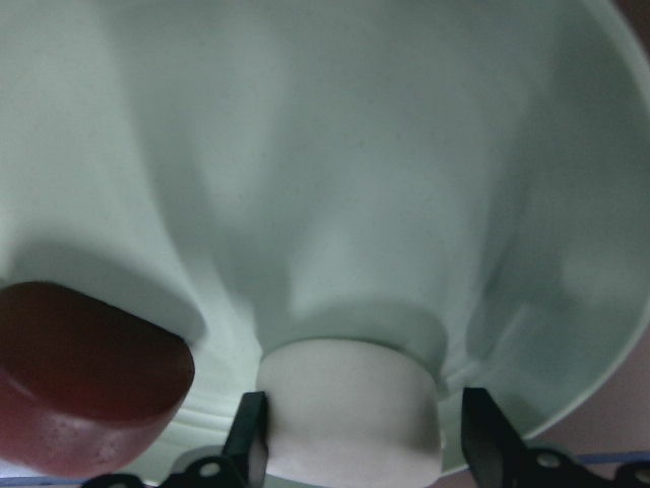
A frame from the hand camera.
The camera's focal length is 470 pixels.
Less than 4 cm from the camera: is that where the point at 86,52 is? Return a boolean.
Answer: False
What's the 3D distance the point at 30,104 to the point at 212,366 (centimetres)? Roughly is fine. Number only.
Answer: 10
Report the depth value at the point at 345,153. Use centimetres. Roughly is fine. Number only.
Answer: 11
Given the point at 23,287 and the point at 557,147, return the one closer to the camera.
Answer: point at 557,147
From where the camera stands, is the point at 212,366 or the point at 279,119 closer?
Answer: point at 279,119
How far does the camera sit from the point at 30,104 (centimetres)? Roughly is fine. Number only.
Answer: 10
